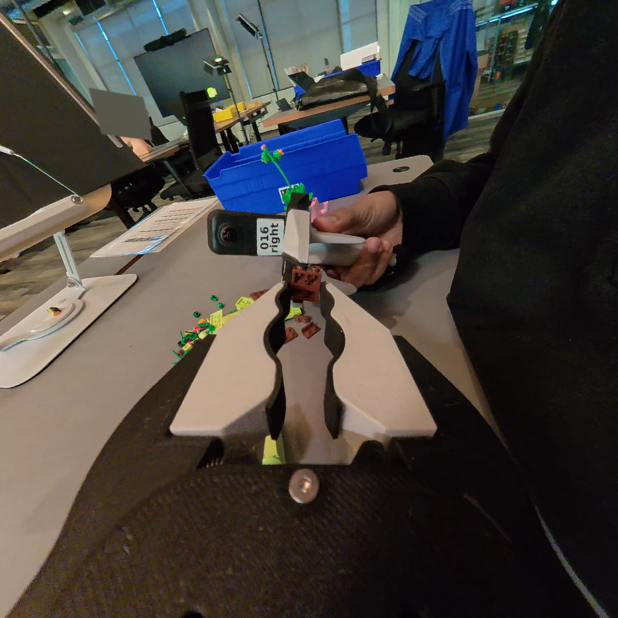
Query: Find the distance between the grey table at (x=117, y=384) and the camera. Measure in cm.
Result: About 27.3 centimeters from the camera.
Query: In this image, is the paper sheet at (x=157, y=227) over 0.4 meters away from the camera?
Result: yes
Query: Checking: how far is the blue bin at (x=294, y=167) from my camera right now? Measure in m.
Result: The camera is 0.467 meters from the blue bin at (x=294, y=167).
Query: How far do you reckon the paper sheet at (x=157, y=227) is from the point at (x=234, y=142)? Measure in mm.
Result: The distance is about 3872 millimeters.
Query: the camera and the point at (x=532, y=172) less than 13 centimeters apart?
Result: no
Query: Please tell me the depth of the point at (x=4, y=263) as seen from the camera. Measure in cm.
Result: Somewhere near 333.9 centimeters.
